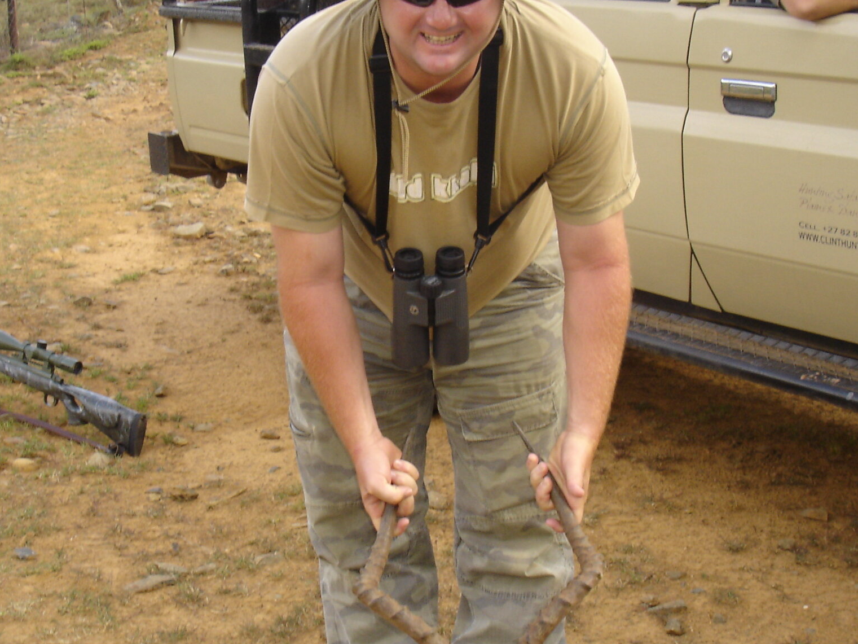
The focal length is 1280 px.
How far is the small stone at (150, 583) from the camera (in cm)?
437.5
